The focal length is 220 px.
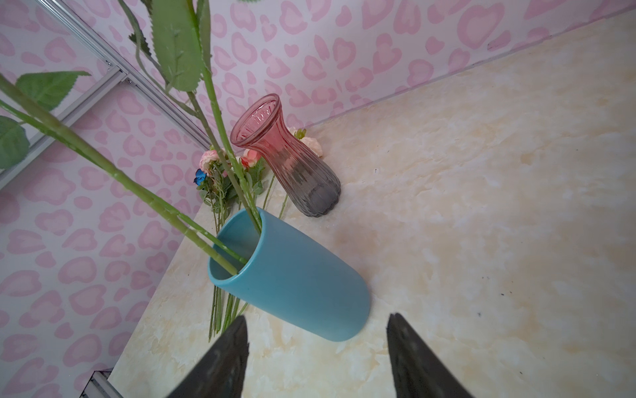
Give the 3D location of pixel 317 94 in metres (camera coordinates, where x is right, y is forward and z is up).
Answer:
(0.003, 0.630, 0.280)

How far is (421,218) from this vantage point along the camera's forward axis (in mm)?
347

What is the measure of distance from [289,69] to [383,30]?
24.7 centimetres

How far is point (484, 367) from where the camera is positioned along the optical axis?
23.0 centimetres

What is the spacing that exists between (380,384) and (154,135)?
91.2cm

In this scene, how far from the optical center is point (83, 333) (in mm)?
591

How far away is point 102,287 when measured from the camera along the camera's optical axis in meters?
0.629

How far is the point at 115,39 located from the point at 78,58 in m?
0.108

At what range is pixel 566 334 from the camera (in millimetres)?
212

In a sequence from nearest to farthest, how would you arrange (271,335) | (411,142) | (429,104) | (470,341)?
1. (470,341)
2. (271,335)
3. (411,142)
4. (429,104)

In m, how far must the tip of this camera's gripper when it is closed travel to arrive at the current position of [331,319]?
0.182

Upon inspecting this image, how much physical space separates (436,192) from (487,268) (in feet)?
0.410

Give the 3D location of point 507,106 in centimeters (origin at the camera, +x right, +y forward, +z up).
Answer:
(31.8, 36.9, 14.5)

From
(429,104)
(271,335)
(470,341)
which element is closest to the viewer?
(470,341)

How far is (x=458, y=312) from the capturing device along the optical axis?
0.264 m

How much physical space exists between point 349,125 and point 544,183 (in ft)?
1.273

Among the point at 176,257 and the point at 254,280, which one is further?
the point at 176,257

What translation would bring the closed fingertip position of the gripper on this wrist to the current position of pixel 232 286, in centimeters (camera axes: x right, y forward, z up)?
(-6.7, 8.6, -1.5)

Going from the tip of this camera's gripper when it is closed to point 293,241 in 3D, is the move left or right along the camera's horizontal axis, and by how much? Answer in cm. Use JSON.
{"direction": "left", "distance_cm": 2.0}

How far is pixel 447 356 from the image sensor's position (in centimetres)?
24.9

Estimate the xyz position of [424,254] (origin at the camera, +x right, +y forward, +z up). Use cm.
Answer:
(15.4, 31.8, -7.2)

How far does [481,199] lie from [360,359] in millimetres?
264

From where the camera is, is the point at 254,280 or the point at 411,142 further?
the point at 411,142

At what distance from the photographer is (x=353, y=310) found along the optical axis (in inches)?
11.04

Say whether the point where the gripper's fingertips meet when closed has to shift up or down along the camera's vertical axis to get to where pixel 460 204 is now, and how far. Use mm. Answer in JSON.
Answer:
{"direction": "up", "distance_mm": 44}

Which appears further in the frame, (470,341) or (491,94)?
(491,94)

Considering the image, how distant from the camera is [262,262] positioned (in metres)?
0.181
